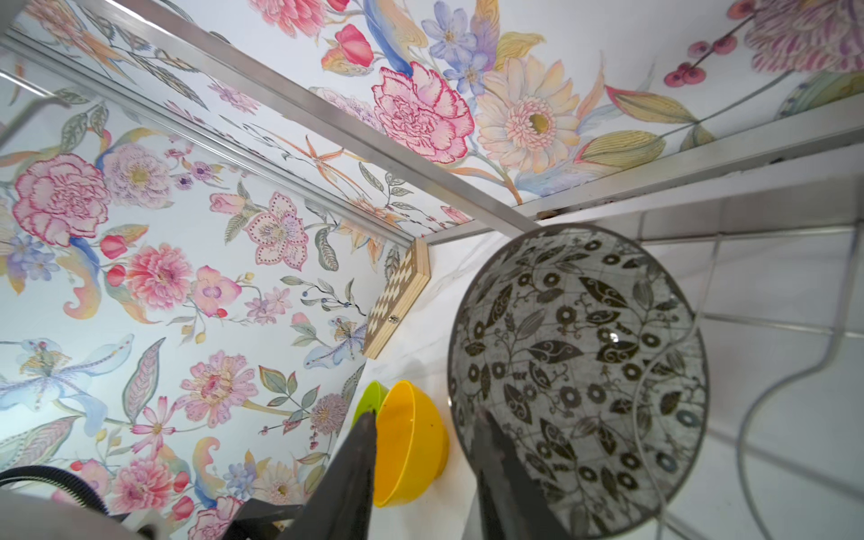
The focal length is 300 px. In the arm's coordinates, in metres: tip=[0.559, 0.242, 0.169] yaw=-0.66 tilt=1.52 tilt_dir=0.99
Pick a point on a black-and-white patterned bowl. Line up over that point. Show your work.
Black-and-white patterned bowl: pixel (579, 374)
Spot straight below the gripper: (627, 504)
Error right in the picture ≈ 0.006 m (measured parallel to the ground, though from here the point appears left of the landing spot)
Error up in the picture ≈ 0.056 m
Picture right, in the arm's axes = (cos(yaw), sin(yaw)) = (cos(-0.66), sin(-0.66)) = (0.790, -0.613)
Picture up, in the arm's axes = (-sin(yaw), cos(yaw)) = (0.613, 0.790)
Move = error right × picture right + error up × picture up = 0.006 × (0.790, -0.613) + 0.056 × (0.613, 0.790) = (0.039, 0.041) m
New position = tip + move = (0.559, 0.242) + (0.039, 0.041) = (0.598, 0.283) m
Distance to move = √(0.039² + 0.041²) = 0.057 m
Lined up to begin with (within 0.02 m)? 0.057 ≥ 0.02, so no
